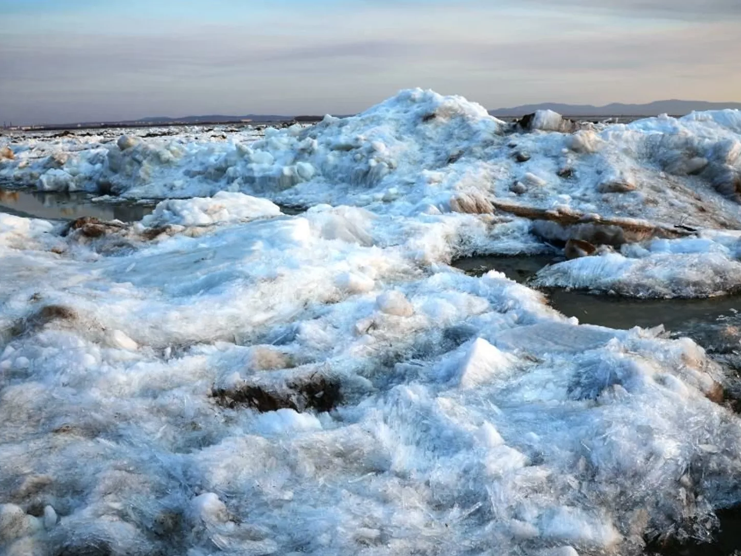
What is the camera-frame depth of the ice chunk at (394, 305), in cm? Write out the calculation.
Edges: (376, 300), (412, 305)
Real size parallel to the image plane ~ 33.0 cm
Size in the image = sqrt((412 - 376)**2 + (305 - 300)**2) = 36 px
Focal length ~ 580 px
Distance from the camera = focal length * real size / size in the image = 580 * 33.0 / 36 = 531.7 cm
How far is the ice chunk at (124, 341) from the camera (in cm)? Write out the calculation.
Edges: (104, 330), (137, 349)
Real size parallel to the image plane ~ 28.4 cm
Size in the image = sqrt((137 - 104)**2 + (349 - 330)**2) = 38 px
Distance from the camera = focal length * real size / size in the image = 580 * 28.4 / 38 = 433.5 cm
